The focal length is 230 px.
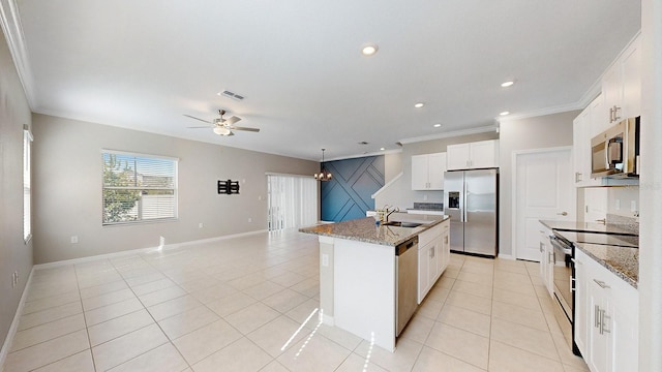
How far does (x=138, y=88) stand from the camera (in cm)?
315

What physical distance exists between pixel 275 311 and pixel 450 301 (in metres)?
2.05

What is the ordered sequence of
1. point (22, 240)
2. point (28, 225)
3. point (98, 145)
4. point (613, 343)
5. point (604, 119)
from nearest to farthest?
point (613, 343), point (604, 119), point (22, 240), point (28, 225), point (98, 145)

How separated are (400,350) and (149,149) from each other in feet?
19.7

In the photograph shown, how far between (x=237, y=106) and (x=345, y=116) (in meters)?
1.90

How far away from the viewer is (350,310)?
2170mm

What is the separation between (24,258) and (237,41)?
13.1 ft

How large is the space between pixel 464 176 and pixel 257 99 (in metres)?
4.20

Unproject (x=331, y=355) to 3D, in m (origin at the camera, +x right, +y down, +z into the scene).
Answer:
(0.00, 1.38, 1.87)

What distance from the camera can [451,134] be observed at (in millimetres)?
5512

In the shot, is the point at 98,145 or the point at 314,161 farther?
the point at 314,161

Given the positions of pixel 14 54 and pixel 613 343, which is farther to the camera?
pixel 14 54

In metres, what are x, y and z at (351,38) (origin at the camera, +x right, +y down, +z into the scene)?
(0.19, -1.36, 2.14)

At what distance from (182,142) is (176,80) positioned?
3243 millimetres

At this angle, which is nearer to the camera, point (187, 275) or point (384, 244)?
point (384, 244)

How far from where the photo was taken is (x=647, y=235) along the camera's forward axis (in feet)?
2.90

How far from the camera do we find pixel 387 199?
670 centimetres

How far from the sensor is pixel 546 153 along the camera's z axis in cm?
414

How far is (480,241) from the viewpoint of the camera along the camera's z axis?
451 cm

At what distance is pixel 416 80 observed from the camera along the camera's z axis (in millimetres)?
2955

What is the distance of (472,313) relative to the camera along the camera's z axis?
8.15 ft

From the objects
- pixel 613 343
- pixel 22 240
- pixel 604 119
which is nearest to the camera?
pixel 613 343

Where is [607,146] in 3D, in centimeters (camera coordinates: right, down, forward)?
(205, -30, 171)
